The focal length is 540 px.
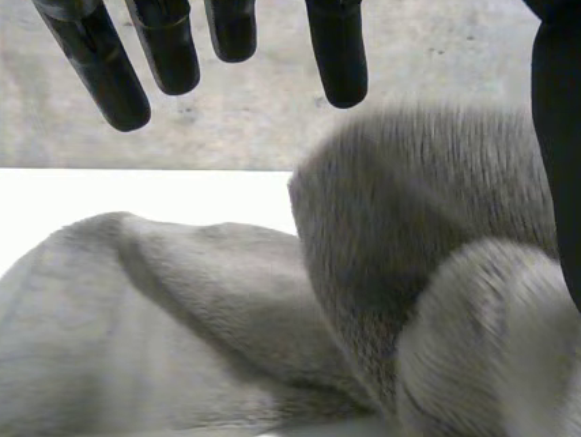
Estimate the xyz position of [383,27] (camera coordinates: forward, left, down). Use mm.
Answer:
(824, -143, -291)

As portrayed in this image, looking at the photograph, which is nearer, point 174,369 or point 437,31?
point 174,369

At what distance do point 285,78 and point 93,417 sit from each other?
1.993ft

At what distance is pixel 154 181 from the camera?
646 mm

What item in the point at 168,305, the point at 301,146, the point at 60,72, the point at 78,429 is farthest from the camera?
the point at 301,146

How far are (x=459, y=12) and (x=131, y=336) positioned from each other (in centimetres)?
82.0

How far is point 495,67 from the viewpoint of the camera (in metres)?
0.988

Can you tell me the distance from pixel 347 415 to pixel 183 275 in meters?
0.128

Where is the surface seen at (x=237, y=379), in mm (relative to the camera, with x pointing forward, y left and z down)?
(260, 26, 79)

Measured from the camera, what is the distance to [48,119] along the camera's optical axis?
24.61 inches

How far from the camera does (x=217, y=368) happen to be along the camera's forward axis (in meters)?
0.266

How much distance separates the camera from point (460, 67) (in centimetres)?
93.8

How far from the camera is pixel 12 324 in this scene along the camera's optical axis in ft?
0.937

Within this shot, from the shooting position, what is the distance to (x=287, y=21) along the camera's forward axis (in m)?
0.736

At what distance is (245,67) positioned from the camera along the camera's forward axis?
725 mm

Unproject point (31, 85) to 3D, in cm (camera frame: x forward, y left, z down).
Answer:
(60.7, 27.7, -14.3)

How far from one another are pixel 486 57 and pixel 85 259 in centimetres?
85.6

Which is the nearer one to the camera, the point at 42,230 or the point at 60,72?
the point at 42,230

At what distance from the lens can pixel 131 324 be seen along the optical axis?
0.294 m

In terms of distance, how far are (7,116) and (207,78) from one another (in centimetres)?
23.2

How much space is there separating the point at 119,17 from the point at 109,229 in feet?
1.215

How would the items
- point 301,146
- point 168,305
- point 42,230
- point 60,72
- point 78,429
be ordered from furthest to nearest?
1. point 301,146
2. point 60,72
3. point 42,230
4. point 168,305
5. point 78,429
